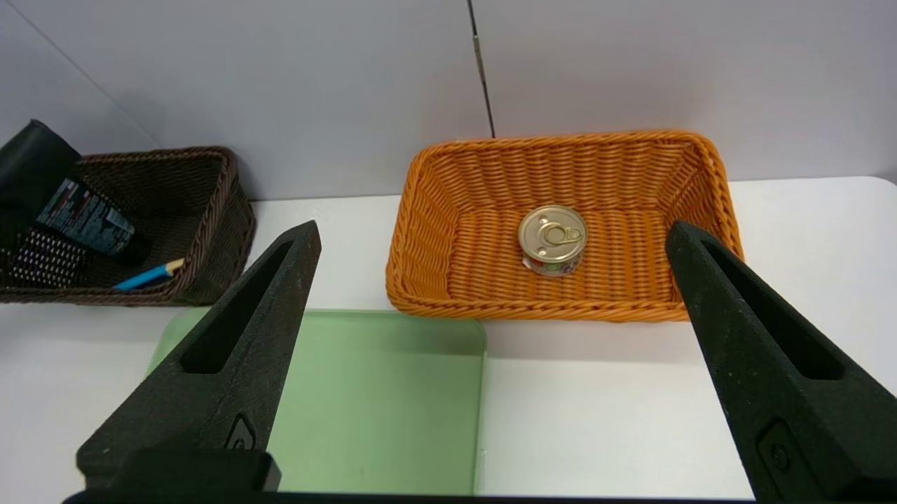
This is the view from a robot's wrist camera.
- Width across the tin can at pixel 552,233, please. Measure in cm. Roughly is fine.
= 6
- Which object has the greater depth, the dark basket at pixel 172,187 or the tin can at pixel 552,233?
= dark basket
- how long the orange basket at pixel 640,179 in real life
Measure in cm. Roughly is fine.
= 29
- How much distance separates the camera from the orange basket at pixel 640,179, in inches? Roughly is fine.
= 18
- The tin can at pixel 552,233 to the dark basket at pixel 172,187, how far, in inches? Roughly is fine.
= 19
